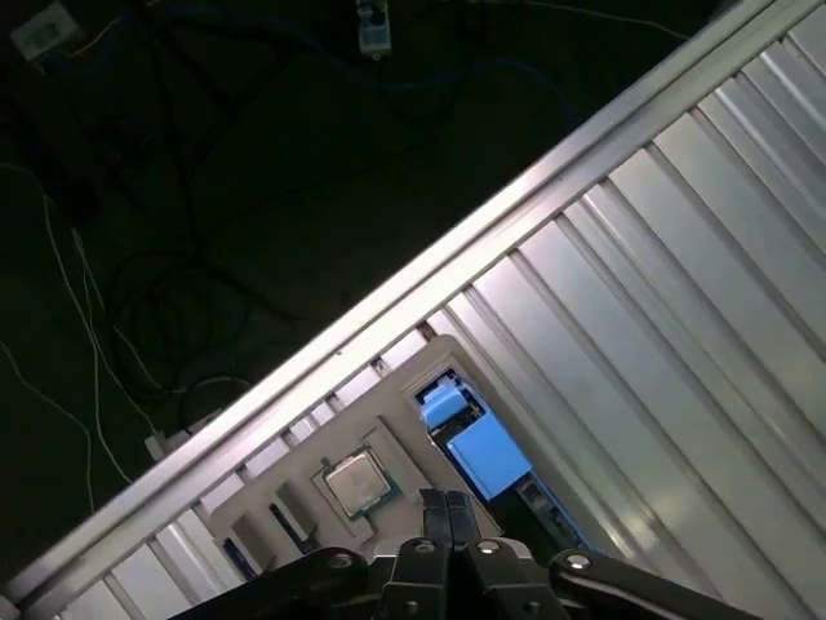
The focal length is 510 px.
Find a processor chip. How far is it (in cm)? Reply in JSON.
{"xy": [356, 481], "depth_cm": 32.6}
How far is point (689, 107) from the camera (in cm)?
34.7
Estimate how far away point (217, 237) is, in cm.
119.8
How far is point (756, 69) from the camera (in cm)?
34.8
